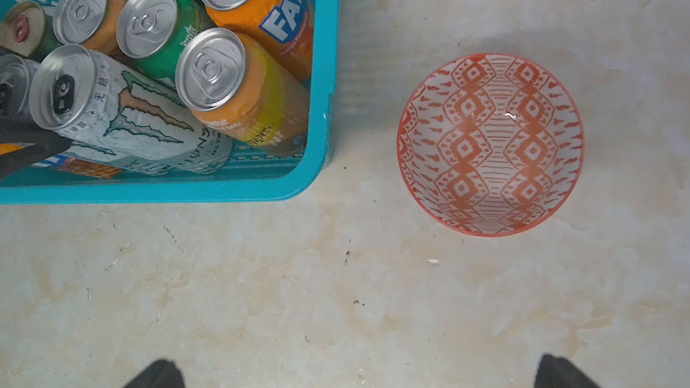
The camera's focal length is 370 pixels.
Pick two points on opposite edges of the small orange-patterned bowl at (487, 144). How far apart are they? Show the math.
True size ≈ 11.5 cm
Edge pixels: (397, 145), (583, 145)
Size in pixels = 583 − 397 = 186 px
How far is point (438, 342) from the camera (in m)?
0.279
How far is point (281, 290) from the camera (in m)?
0.324
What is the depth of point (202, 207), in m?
0.363
